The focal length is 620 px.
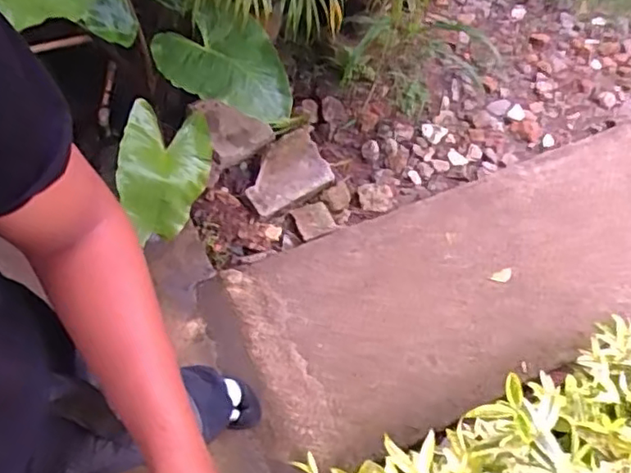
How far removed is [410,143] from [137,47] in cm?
90.2

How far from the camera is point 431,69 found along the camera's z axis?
6.991 ft

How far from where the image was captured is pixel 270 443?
1.544 metres

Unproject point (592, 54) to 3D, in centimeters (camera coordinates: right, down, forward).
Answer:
(104.3, -68.5, 231.4)

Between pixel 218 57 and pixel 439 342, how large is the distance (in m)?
0.940

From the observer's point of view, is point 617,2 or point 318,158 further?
point 617,2

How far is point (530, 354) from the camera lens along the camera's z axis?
1704 mm

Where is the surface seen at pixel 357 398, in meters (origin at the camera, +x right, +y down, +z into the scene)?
(0.109, 0.420, 1.589)

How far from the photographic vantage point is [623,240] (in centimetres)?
192.5

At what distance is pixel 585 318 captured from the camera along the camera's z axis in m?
1.767

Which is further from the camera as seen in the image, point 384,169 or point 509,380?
point 384,169

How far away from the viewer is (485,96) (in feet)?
6.969

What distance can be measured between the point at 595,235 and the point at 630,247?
110 mm

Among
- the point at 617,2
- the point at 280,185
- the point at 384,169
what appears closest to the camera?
the point at 280,185

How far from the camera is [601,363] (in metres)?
1.431

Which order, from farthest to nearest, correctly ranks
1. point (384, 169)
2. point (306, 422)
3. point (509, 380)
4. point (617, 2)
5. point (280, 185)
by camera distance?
point (617, 2) > point (384, 169) > point (280, 185) > point (306, 422) > point (509, 380)

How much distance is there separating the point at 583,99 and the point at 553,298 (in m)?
0.849

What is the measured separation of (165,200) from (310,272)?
592 mm

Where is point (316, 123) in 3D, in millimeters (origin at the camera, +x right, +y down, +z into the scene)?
(4, -366, 1985)

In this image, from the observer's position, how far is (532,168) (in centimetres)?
201.8

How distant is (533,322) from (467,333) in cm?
20.0

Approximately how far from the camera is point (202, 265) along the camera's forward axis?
170.0cm

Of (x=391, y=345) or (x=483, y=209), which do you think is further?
(x=483, y=209)
